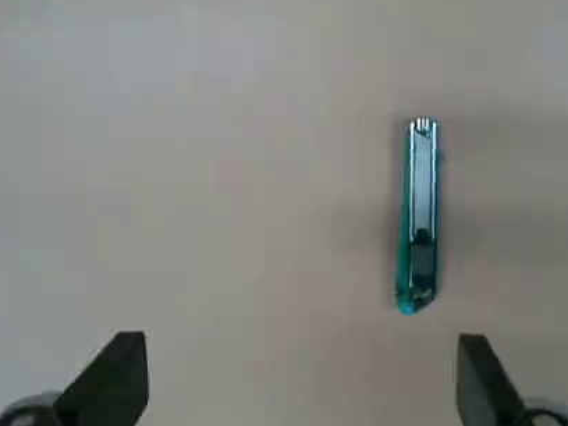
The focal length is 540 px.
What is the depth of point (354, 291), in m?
0.484
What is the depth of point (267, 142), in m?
0.467
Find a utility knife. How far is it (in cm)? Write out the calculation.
Pixel: (422, 217)
Edges: (416, 312), (420, 117)
Apparent size = √((420 − 416)² + (312 − 117)²) = 195 px
Real size ≈ 16.9 cm
Distance = focal length × real size / apparent size = 540 × 16.9 / 195 = 46.8 cm
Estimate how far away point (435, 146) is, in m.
0.449
